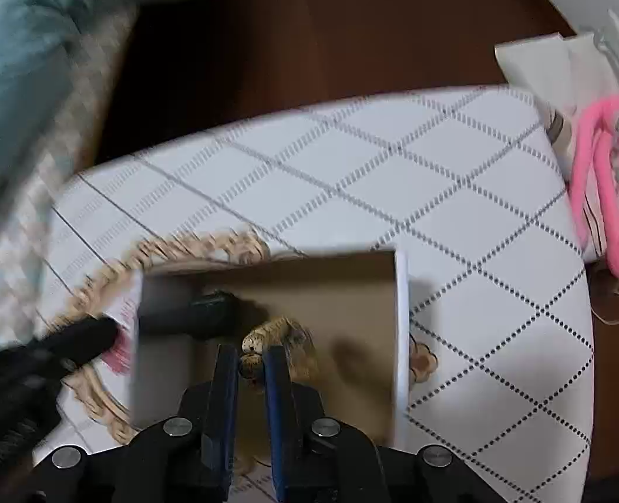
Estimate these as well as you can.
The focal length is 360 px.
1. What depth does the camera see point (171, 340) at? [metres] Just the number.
0.261
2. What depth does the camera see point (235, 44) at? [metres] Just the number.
1.021
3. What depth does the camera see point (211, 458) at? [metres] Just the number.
0.069
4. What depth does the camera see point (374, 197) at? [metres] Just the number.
0.281
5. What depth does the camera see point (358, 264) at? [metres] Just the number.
0.226
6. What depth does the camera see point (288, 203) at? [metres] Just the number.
0.299
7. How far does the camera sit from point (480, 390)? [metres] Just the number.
0.220
